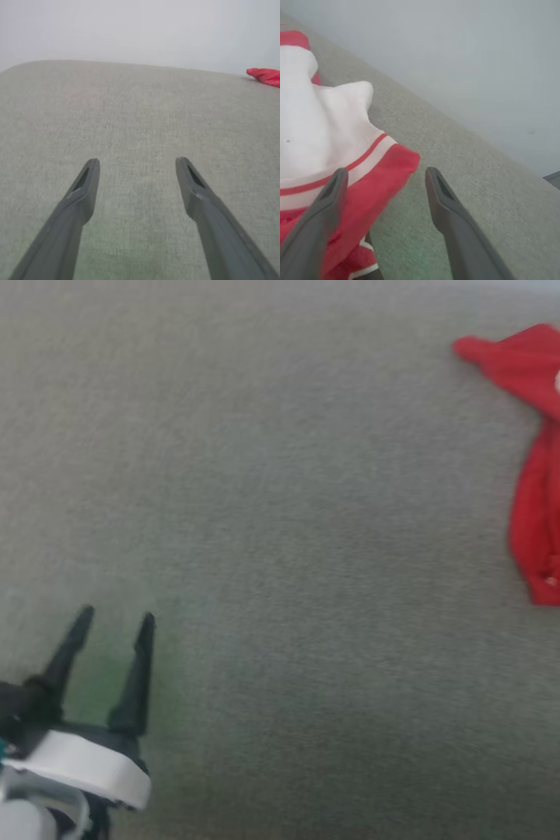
Question: the camera and the surface at x=474, y=40 less than 20in apart? Write 1 for yes and 0 for no.
Answer: 1

Question: What's the distance from my viewpoint to the surface at x=527, y=222? Roughly is fine.
Answer: Around 10in

Question: Distance of the surface at x=531, y=63 from the lens? Roughly is fine.
Answer: Around 13in

Question: The surface at x=434, y=162 further away than the surface at x=463, y=87? Write 1 for yes and 0 for no.
Answer: 0

Question: What's the distance to the surface at x=450, y=63 from the camera position? Roughly is fine.
Answer: Around 14in

Question: Given 7.8in, is the surface at x=539, y=105 nearer the camera than that? Write 1 for yes and 0 for no.
Answer: 0

Question: How much is the distance from the surface at x=474, y=40 to the surface at x=434, y=162? Roughly is fine.
Answer: Around 9in

